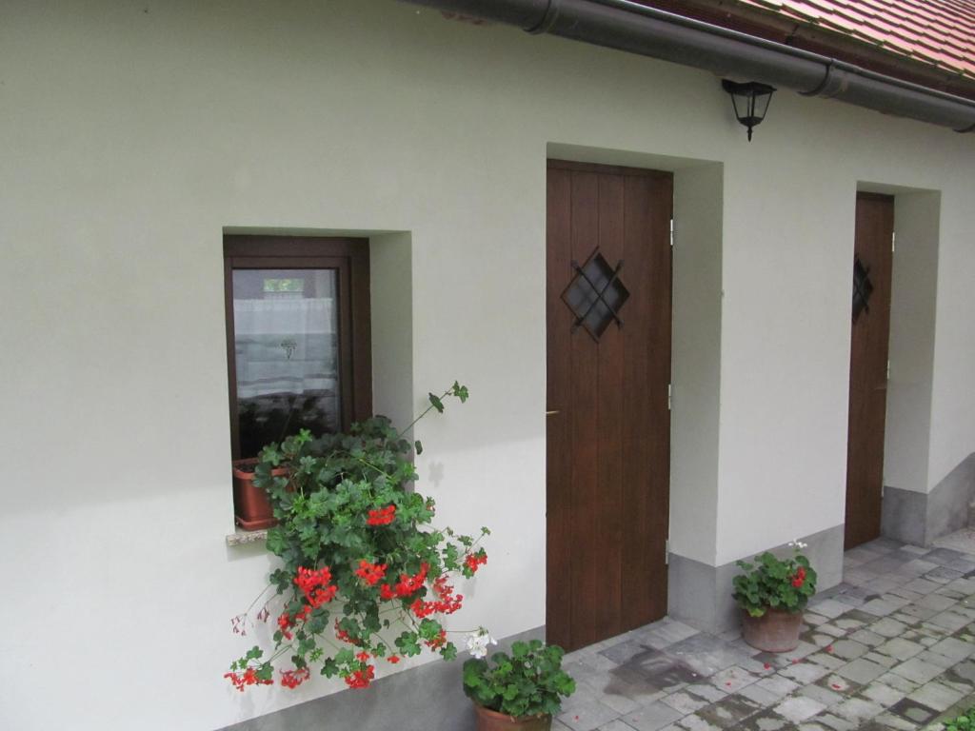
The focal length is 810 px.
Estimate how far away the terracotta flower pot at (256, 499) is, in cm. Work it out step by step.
Endpoints: (246, 459), (256, 530)
Physical size ≈ 27.6 cm
Size in pixels = √((256 - 246)² + (530 - 459)²) = 72 px
Distance from the camera = focal length × physical size / size in pixels = 810 × 27.6 / 72 = 310.5 cm
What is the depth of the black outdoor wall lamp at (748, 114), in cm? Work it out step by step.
Endpoints: (748, 81), (748, 141)
Physical size ≈ 32.9 cm
Size in pixels = 141 - 81 = 60 px
Distance from the camera = focal length × physical size / size in pixels = 810 × 32.9 / 60 = 444.1 cm
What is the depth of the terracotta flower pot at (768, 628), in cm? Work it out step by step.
Endpoints: (740, 626), (801, 626)
Physical size ≈ 34.3 cm
Size in pixels = 801 - 740 = 61 px
Distance from the camera = focal length × physical size / size in pixels = 810 × 34.3 / 61 = 455.5 cm
